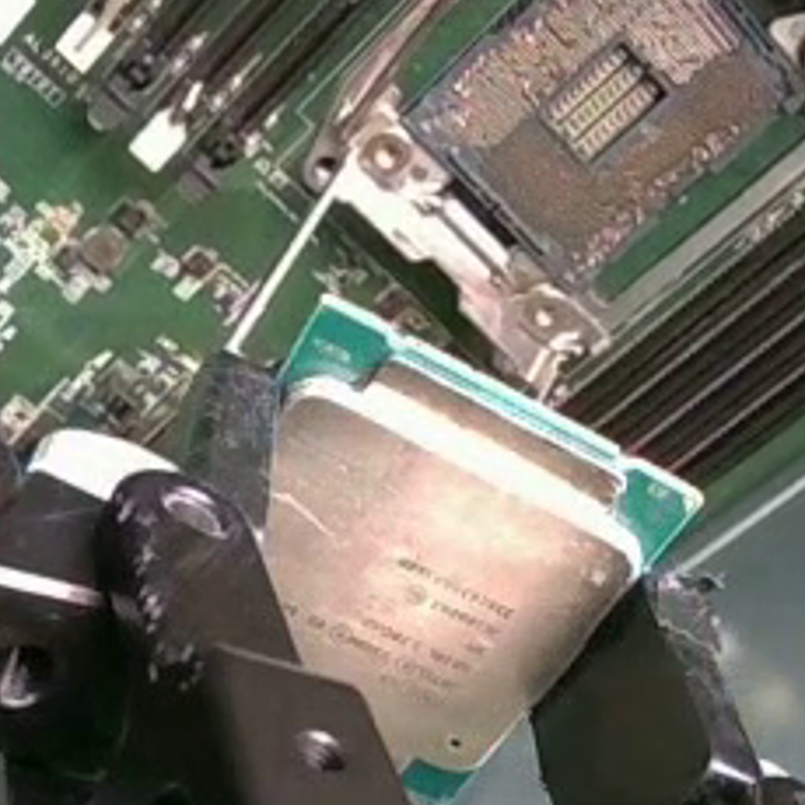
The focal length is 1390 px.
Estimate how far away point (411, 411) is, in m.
0.141
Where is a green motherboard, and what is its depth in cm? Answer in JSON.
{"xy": [523, 166], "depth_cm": 26.9}
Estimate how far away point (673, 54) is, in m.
0.257
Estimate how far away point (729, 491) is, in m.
0.312
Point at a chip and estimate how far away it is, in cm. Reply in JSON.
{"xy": [631, 75], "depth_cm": 26.0}
